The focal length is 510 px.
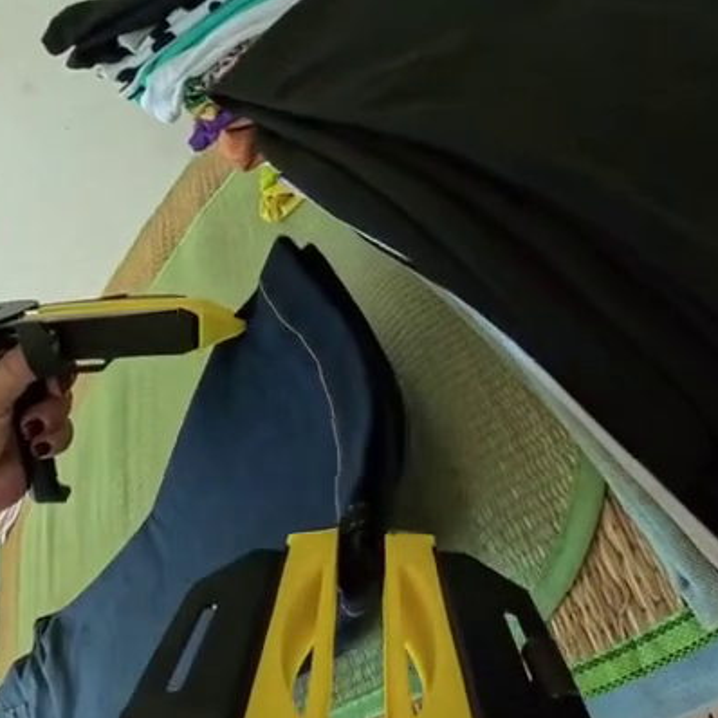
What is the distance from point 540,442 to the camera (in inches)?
11.70

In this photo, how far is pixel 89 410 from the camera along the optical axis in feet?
3.588

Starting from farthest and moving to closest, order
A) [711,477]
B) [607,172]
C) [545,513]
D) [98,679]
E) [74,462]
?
[74,462]
[98,679]
[545,513]
[607,172]
[711,477]

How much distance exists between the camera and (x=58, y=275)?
130.2 cm

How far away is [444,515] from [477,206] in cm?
20.0

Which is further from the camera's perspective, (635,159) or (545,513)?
(545,513)

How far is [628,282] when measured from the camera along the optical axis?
0.140m

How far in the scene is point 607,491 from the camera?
0.834ft

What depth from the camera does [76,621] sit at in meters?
0.693

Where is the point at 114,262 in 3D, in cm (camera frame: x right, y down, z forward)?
(-65.6, -30.1, 135.5)

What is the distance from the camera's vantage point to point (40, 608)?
96.1 cm

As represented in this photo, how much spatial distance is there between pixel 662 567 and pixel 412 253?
0.619ft

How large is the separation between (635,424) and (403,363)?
0.927ft

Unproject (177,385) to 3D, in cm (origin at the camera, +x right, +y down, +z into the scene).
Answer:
(-27.0, 2.8, 74.9)

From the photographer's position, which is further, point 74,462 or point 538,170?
point 74,462

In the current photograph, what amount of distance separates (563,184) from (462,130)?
6.0 cm

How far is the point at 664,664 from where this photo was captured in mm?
184

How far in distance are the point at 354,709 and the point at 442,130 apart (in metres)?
0.327

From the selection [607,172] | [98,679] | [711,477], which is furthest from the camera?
[98,679]

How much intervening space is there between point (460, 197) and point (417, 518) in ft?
0.695

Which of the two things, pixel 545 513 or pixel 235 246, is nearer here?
pixel 545 513

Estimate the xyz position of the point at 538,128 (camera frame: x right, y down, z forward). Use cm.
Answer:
(6.3, -8.8, 18.0)

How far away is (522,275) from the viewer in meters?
0.164
